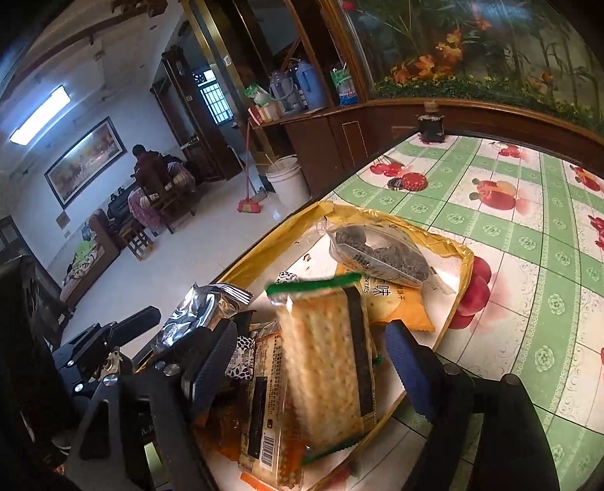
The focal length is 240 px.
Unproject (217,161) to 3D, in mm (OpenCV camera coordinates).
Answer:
(-1316, -1315, 3349)

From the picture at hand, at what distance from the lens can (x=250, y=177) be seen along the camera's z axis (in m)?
2.399

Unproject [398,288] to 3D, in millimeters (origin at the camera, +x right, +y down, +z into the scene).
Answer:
(70, 30, 157)

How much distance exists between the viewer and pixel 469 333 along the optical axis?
5.55 inches

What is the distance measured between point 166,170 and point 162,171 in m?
0.061

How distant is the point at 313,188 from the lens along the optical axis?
1807mm

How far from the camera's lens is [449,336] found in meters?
0.148

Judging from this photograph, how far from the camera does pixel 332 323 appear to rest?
10.7 cm

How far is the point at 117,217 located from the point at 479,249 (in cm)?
467.1

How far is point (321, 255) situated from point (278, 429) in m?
0.192

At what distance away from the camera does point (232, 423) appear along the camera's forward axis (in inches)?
5.04

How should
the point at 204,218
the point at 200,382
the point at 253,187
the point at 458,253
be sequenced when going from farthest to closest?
the point at 204,218
the point at 253,187
the point at 458,253
the point at 200,382

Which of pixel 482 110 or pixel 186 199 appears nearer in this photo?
pixel 482 110

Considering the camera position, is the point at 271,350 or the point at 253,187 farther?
the point at 253,187

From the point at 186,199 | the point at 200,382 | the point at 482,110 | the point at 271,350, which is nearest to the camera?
the point at 200,382

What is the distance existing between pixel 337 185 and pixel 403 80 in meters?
1.070

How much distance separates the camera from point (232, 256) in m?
1.791

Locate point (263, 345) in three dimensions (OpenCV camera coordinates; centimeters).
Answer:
(-2.8, 6.9, 15.2)

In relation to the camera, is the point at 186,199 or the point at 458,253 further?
the point at 186,199

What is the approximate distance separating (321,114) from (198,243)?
5.511 ft

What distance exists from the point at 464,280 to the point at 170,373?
0.598 feet

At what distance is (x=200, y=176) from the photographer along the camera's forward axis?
3961 mm

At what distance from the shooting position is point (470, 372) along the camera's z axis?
4.68 inches
